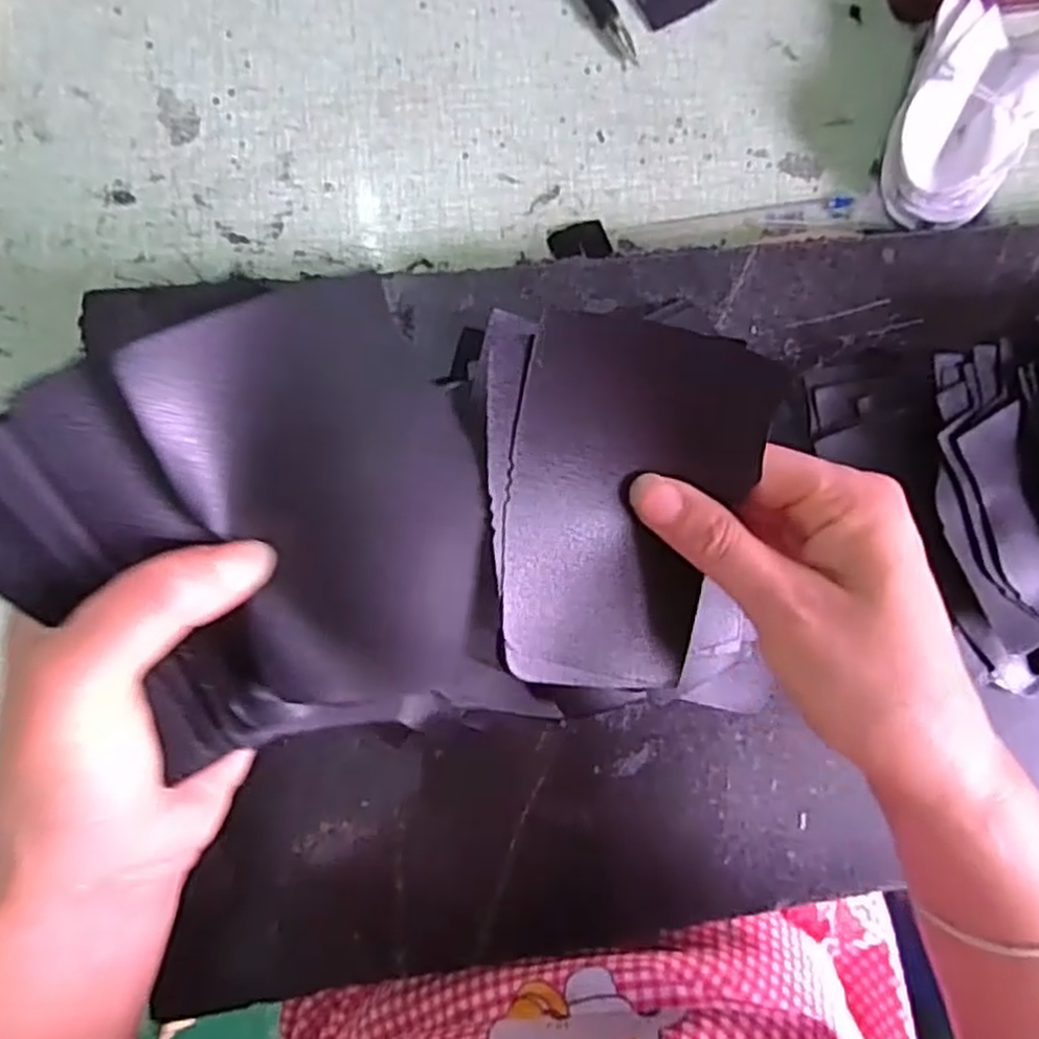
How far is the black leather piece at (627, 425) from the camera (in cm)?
23.5
